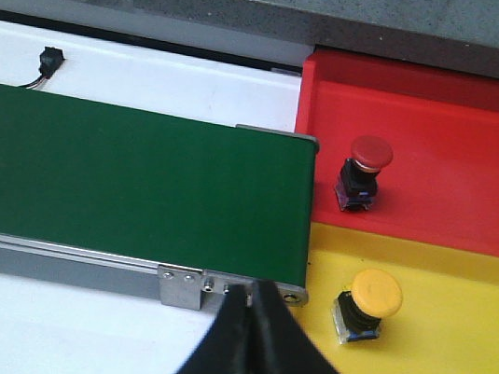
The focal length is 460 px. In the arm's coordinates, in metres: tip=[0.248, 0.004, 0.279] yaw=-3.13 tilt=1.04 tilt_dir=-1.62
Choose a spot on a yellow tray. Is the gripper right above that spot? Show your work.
Yellow tray: pixel (477, 363)
Spot straight below the gripper: below the picture
Offset right in the picture ≈ 0.207 m
Offset up in the picture ≈ 0.081 m
Picture right, in the arm's axes = (cos(yaw), sin(yaw)) = (cos(-3.13), sin(-3.13)) = (-1.000, -0.012)
Picture up, in the arm's axes = (-sin(yaw), cos(yaw)) = (0.012, -1.000)
Move = offset right × picture right + offset up × picture up = 0.207 × (-1.000, -0.012) + 0.081 × (0.012, -1.000) = (-0.206, -0.083) m
Goal = tip + move = (0.248, 0.004) + (-0.206, -0.083) = (0.042, -0.079) m
Distance to move = √((-0.206)² + (-0.083)²) = 0.222 m
Lined up (within 0.02 m)? 0.222 ≥ 0.02, so no
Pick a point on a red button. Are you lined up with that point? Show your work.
Red button: pixel (365, 172)
Spot straight below the gripper: below the picture
Offset right in the picture ≈ 0.120 m
Offset up in the picture ≈ 0.227 m
Picture right, in the arm's axes = (cos(yaw), sin(yaw)) = (cos(-3.13), sin(-3.13)) = (-1.000, -0.012)
Picture up, in the arm's axes = (-sin(yaw), cos(yaw)) = (0.012, -1.000)
Move = offset right × picture right + offset up × picture up = 0.120 × (-1.000, -0.012) + 0.227 × (0.012, -1.000) = (-0.117, -0.228) m
Goal = tip + move = (0.248, 0.004) + (-0.117, -0.228) = (0.131, -0.224) m
Distance to move = √((-0.117)² + (-0.228)²) = 0.256 m
Lined up (within 0.02 m)? 0.256 ≥ 0.02, so no
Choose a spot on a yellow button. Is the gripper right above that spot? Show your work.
Yellow button: pixel (367, 305)
Spot straight below the gripper: below the picture
Offset right in the picture ≈ 0.096 m
Offset up in the picture ≈ 0.095 m
Picture right, in the arm's axes = (cos(yaw), sin(yaw)) = (cos(-3.13), sin(-3.13)) = (-1.000, -0.012)
Picture up, in the arm's axes = (-sin(yaw), cos(yaw)) = (0.012, -1.000)
Move = offset right × picture right + offset up × picture up = 0.096 × (-1.000, -0.012) + 0.095 × (0.012, -1.000) = (-0.095, -0.096) m
Goal = tip + move = (0.248, 0.004) + (-0.095, -0.096) = (0.153, -0.092) m
Distance to move = √((-0.095)² + (-0.096)²) = 0.135 m
Lined up (within 0.02 m)? 0.135 ≥ 0.02, so no
